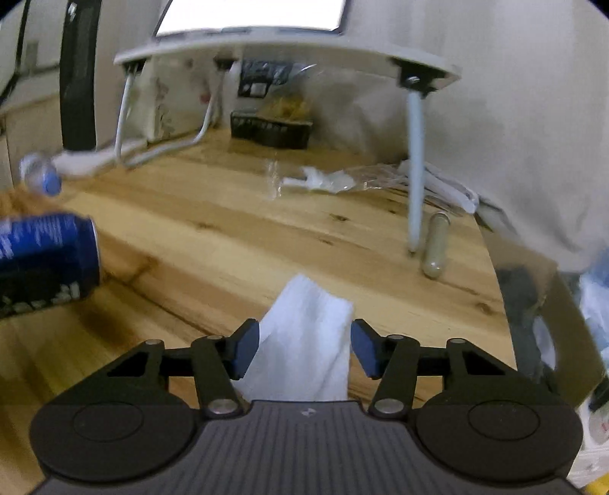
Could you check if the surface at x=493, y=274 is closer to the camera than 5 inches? no
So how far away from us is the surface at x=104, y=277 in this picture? about 205 millimeters
